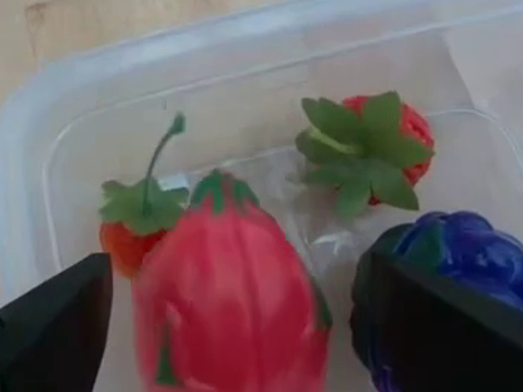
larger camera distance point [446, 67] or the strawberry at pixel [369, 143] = point [446, 67]
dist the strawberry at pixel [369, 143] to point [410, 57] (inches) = 2.5
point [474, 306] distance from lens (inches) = 3.2
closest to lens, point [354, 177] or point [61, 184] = point [354, 177]
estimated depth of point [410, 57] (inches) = 6.9
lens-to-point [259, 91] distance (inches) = 6.6
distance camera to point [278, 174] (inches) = 6.4
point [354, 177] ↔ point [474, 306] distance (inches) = 2.1
